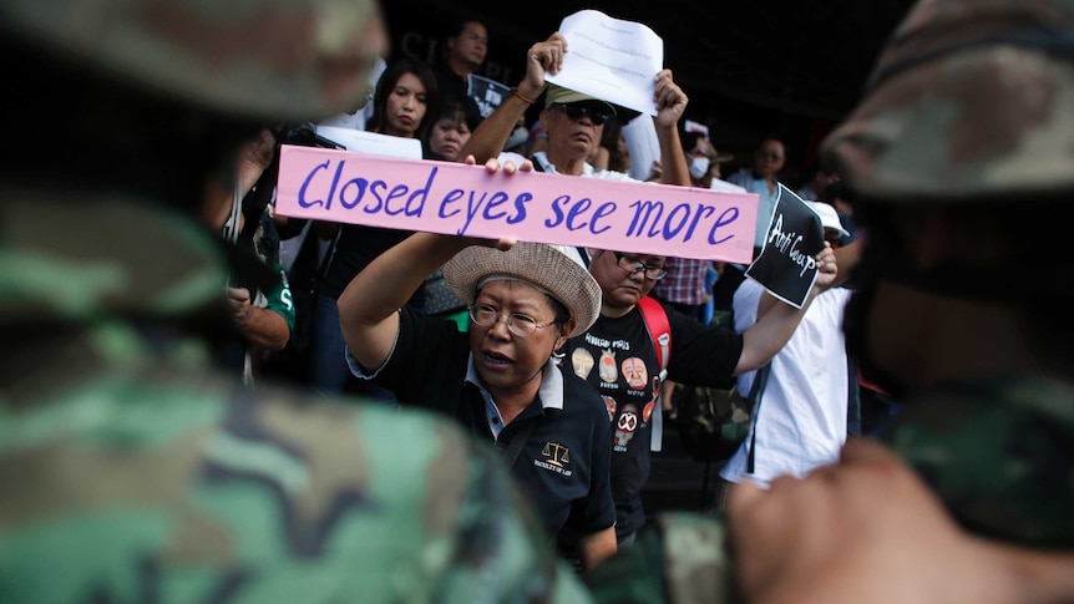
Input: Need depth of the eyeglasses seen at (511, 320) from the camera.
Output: Maybe 2.509 m.
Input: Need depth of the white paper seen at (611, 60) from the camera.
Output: Maybe 2.856 m.
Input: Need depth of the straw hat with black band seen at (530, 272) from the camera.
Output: Maybe 2.534 m.
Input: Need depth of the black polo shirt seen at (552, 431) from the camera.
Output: Maybe 2.505 m.
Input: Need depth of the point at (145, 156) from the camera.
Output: Maybe 1.317 m.
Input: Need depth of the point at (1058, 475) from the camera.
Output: Maybe 1.427 m.
